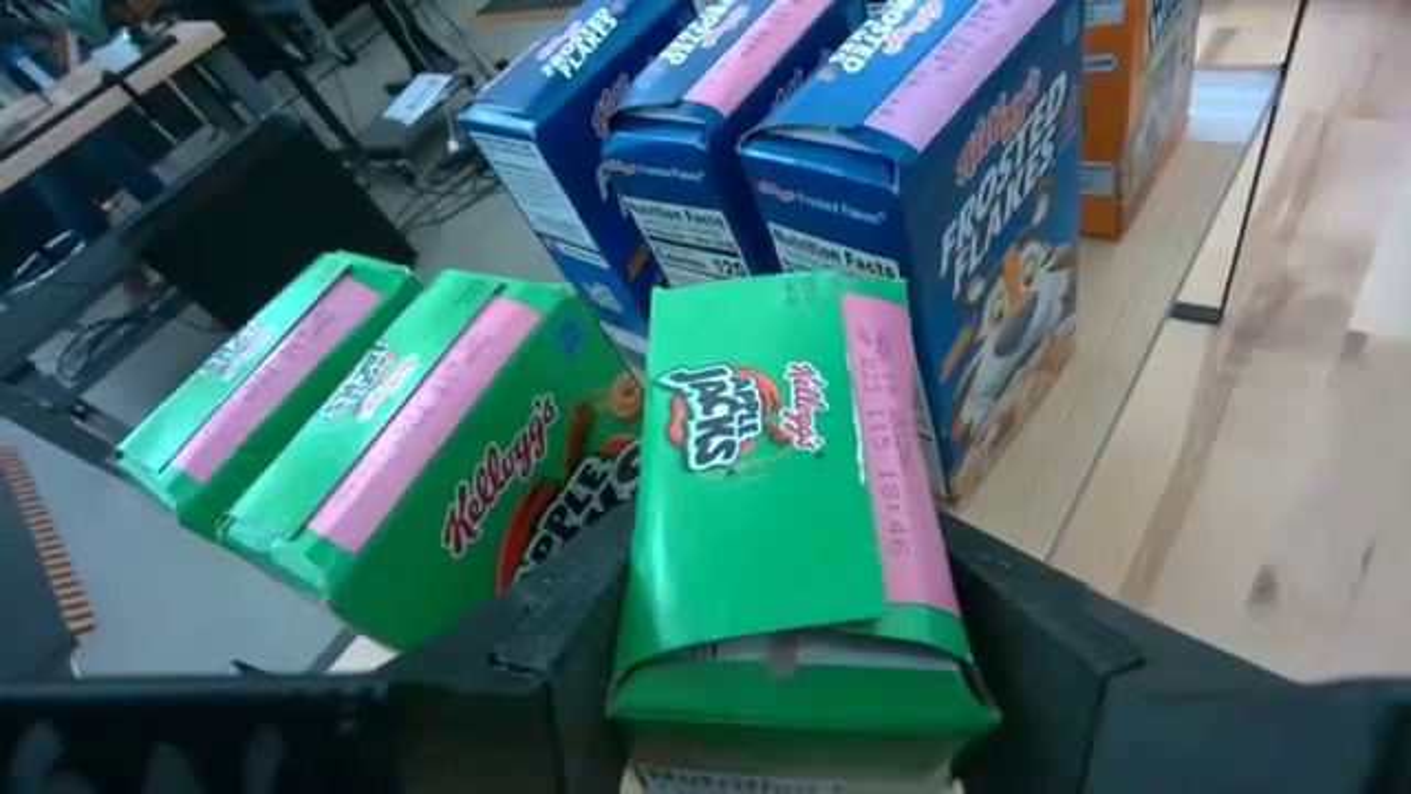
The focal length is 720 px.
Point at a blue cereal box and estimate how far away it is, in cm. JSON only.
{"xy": [913, 155], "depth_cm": 12.9}
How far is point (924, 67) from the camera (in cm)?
13.7
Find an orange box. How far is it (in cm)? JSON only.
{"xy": [1138, 43], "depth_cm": 20.4}
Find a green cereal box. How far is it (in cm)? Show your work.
Pixel: (457, 462)
Endpoints: (331, 605), (594, 320)
Size in the image = √((594 - 331)² + (605 - 320)²) = 388 px
True size ≈ 7.1 cm
Distance from the camera = focal length · true size / size in the image = 720 · 7.1 / 388 = 13.2 cm
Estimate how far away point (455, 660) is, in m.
0.061
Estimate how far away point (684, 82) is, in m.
0.169
